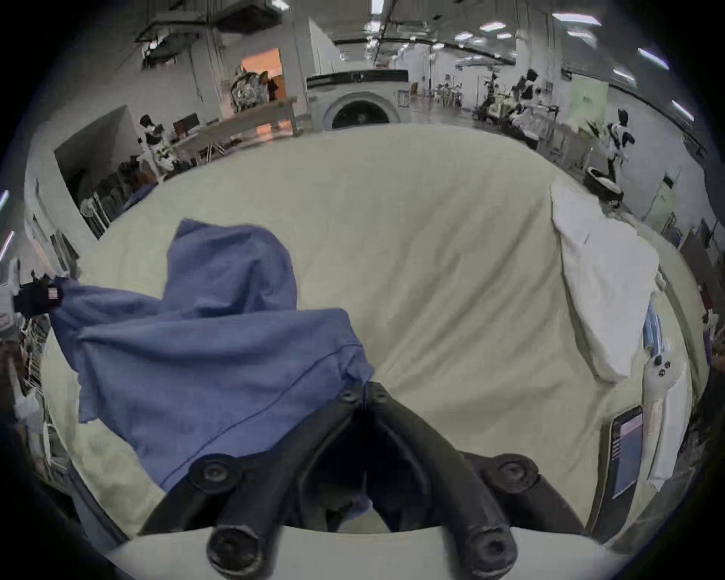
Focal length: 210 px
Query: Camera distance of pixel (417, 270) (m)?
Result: 0.206 m
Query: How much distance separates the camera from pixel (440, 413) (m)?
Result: 0.131 m
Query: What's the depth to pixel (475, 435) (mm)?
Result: 117 mm
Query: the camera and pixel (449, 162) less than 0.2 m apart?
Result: no
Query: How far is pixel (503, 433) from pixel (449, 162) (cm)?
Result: 45.0 cm
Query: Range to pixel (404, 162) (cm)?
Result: 37.0 cm
